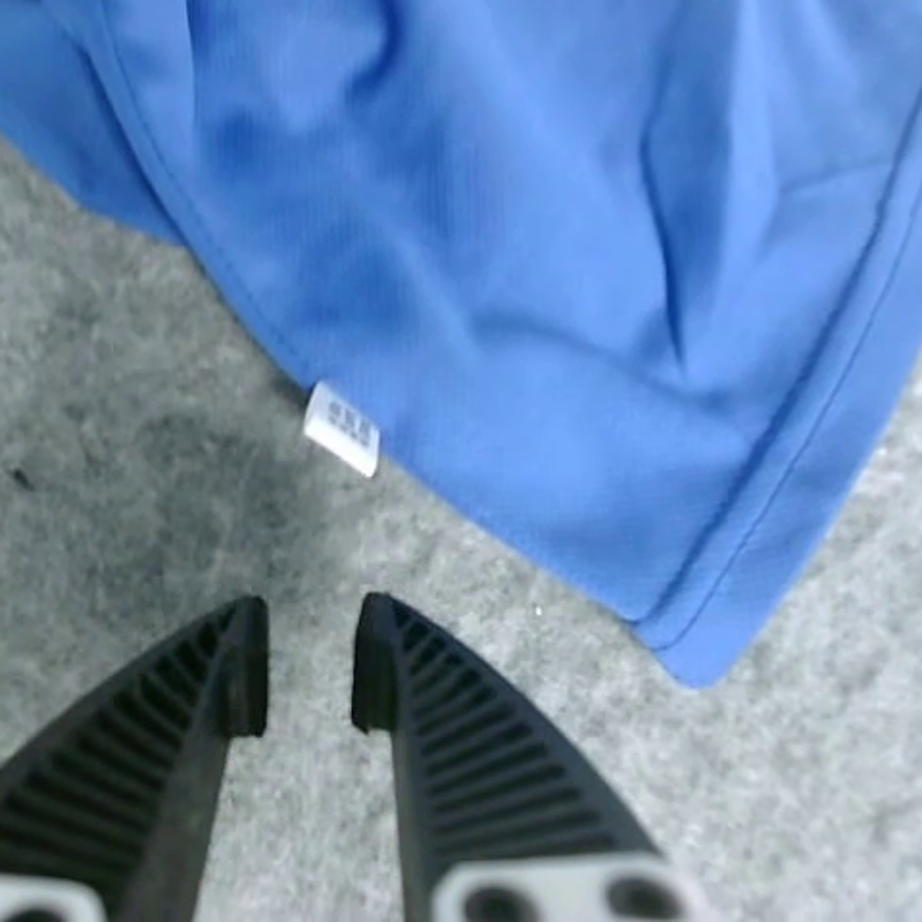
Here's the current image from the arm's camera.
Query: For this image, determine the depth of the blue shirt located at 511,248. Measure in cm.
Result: 17.9 centimeters.
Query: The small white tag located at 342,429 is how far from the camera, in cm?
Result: The depth is 16.5 centimeters.
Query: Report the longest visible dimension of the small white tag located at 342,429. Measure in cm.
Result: That's around 1.7 centimeters.
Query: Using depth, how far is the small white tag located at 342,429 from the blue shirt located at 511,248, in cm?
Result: I'd say 5.3 centimeters.
